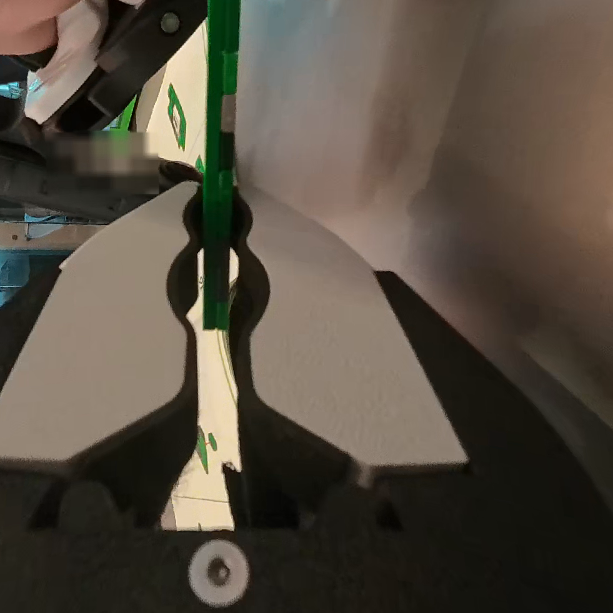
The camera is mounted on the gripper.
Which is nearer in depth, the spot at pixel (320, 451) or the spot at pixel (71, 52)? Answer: The spot at pixel (320, 451), I think.
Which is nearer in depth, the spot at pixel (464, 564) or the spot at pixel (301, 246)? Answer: The spot at pixel (464, 564), I think.
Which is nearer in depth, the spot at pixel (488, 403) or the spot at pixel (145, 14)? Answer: The spot at pixel (488, 403), I think.
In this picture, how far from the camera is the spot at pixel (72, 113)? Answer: 16.3 cm from the camera.
